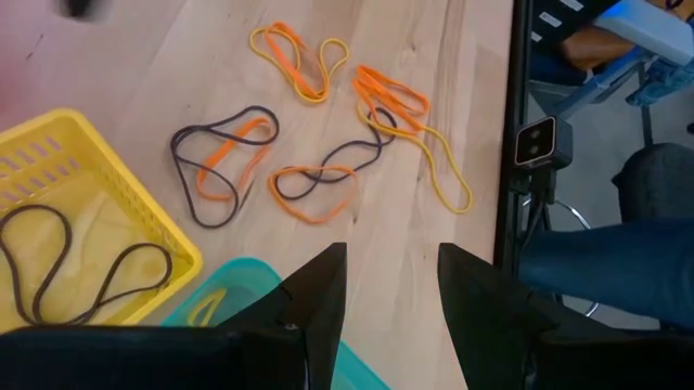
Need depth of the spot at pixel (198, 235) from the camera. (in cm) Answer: About 24.4 cm from the camera.
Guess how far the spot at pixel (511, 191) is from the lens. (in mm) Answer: Roughly 355 mm from the viewpoint.
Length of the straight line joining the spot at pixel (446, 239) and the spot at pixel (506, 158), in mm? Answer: ~124 mm
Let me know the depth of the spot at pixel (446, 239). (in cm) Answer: Depth: 31.8 cm.
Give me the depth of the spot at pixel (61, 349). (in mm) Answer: Depth: 35 mm.
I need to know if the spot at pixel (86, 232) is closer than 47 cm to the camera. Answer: Yes.
